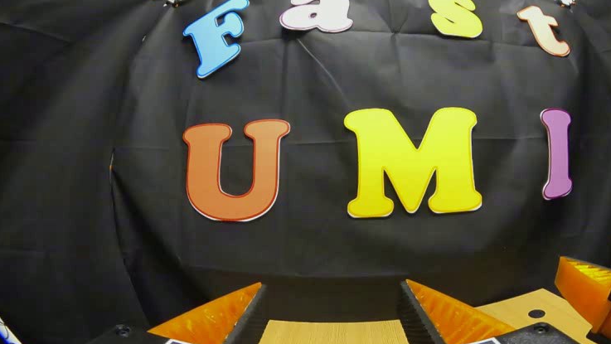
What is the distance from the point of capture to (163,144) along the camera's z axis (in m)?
0.76

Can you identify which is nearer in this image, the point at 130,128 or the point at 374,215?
the point at 374,215

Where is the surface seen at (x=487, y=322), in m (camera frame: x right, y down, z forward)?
(0.076, 0.074, 0.076)

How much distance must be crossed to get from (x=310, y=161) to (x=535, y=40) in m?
0.98

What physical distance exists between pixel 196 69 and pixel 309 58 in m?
0.43

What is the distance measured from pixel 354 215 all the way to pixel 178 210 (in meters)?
0.51

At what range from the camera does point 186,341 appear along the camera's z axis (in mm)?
79

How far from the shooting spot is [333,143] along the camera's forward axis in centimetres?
70.0

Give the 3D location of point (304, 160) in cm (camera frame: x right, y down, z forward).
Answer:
(-0.3, -3.5, 70.9)

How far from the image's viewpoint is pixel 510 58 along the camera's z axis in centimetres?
60.9

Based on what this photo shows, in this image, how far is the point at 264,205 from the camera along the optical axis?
0.70m

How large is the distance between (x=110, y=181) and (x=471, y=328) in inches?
37.35

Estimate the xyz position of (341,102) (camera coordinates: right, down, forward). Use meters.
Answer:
(0.096, -0.221, 0.710)

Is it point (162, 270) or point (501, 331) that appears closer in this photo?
point (501, 331)

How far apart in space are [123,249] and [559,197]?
1.40 m

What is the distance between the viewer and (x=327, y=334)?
55.1 cm

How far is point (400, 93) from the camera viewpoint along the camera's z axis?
677 mm

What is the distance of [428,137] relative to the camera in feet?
2.09

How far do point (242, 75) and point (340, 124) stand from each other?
382mm

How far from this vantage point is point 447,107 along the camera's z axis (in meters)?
0.64
